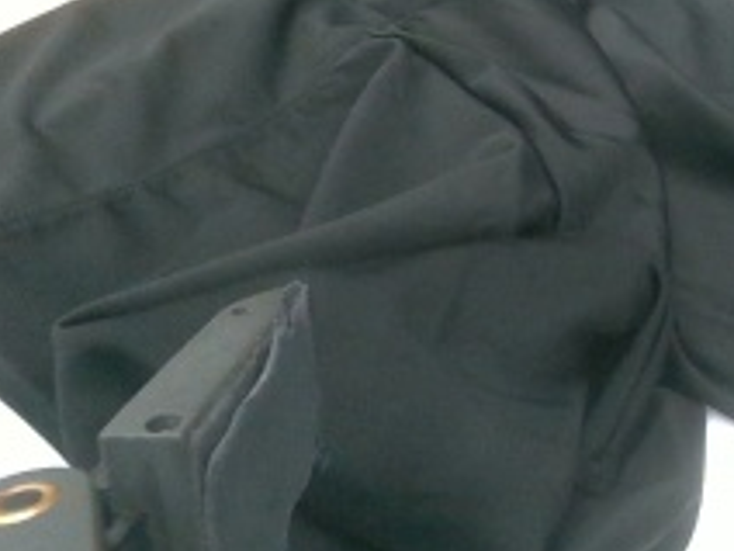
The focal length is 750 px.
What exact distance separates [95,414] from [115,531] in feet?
0.426

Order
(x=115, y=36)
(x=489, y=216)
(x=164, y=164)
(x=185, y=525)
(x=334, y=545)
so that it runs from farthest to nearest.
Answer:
(x=115, y=36) > (x=164, y=164) > (x=489, y=216) > (x=334, y=545) > (x=185, y=525)

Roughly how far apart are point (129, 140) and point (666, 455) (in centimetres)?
18.5

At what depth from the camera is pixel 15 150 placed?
0.807 ft

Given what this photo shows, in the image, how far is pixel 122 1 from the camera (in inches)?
11.95

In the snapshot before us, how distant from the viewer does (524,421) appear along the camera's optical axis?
183 mm

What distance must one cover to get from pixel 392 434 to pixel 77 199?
4.73 inches

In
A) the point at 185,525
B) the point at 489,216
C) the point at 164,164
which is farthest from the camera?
the point at 164,164

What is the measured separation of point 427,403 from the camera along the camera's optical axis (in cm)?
18.5

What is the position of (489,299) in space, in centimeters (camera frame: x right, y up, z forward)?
(3.4, -0.7, 20.3)

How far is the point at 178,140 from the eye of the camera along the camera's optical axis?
0.252 meters

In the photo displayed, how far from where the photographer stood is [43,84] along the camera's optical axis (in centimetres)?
27.1

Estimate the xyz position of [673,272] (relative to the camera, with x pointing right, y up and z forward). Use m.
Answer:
(0.090, 0.001, 0.209)

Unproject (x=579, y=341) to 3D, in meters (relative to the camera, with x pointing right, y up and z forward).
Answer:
(0.057, -0.018, 0.194)

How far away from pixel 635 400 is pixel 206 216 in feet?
0.451

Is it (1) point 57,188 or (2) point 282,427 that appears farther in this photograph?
(1) point 57,188

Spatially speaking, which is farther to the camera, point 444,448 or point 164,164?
point 164,164

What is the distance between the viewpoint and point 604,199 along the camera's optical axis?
0.223 meters

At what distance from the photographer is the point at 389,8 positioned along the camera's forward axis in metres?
0.288

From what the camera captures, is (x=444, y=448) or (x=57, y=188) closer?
(x=444, y=448)

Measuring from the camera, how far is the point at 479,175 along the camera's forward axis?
224 mm

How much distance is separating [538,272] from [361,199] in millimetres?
59

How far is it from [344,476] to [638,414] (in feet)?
0.249
